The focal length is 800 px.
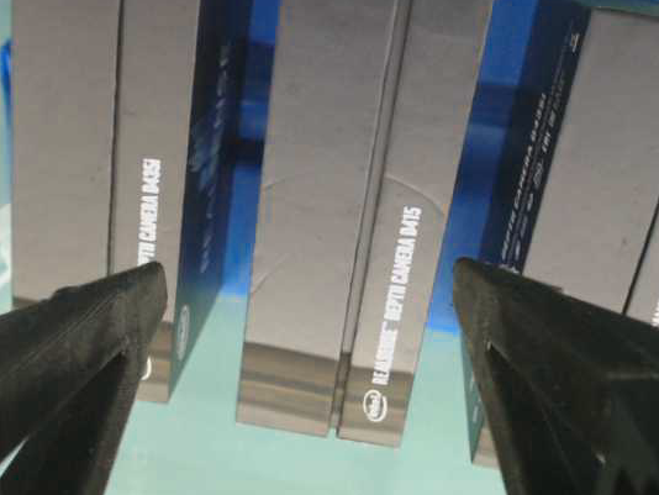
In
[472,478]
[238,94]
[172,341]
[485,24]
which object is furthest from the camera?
[472,478]

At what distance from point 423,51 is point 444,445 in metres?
0.237

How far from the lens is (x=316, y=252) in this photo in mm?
236

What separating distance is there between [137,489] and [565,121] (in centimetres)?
31.1

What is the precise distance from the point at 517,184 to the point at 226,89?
104 mm

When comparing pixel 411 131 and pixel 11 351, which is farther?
pixel 411 131

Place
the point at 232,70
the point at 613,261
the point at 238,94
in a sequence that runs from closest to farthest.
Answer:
the point at 613,261, the point at 232,70, the point at 238,94

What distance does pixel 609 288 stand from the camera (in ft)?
0.758

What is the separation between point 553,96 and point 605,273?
52 millimetres

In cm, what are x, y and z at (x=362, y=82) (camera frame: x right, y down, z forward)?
(0.9, -4.4, 21.5)

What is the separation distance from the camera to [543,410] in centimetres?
12.7

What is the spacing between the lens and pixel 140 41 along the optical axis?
0.219 metres

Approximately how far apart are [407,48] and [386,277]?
0.066 metres

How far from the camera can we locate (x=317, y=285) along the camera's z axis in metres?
0.240

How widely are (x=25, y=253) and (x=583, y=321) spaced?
186 millimetres

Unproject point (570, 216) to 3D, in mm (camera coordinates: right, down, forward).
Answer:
(67, -9, 225)

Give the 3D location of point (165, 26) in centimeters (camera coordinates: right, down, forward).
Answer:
(-4.4, -6.0, 21.7)

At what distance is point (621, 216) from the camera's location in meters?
0.223

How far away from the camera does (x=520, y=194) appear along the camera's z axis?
253 mm

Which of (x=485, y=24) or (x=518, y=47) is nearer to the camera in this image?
(x=485, y=24)

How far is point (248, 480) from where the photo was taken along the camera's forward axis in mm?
413

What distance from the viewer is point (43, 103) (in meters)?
0.228
